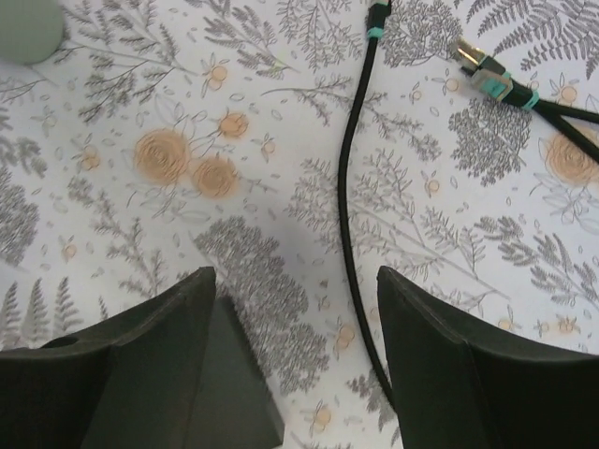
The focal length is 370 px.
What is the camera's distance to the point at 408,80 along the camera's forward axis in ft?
0.838

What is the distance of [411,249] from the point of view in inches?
9.97

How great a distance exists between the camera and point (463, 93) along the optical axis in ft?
0.835

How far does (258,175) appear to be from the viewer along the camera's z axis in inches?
10.10

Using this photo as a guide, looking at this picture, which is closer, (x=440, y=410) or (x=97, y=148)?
(x=440, y=410)

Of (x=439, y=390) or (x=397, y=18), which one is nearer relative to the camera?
(x=439, y=390)

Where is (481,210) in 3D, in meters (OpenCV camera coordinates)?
(0.125, -0.013, 0.253)

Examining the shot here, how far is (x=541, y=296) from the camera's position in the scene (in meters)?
0.250

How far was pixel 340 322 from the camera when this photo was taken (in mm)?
253

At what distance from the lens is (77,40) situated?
0.261m

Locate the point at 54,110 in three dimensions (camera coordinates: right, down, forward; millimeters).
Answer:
(-176, -84, 261)

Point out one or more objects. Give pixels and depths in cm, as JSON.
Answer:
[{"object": "floral cloth", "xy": [112, 243], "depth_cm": 25.8}, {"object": "springy lead", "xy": [571, 114], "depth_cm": 24.7}, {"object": "plug", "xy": [479, 74], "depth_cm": 23.7}, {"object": "teal boot", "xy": [513, 92], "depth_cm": 23.6}]

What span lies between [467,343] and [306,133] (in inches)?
8.06

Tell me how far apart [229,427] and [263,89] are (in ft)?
0.740

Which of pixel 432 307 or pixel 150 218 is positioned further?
pixel 150 218

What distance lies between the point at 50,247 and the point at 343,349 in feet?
0.720

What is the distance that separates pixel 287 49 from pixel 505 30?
15.3 cm

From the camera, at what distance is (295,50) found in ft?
0.845
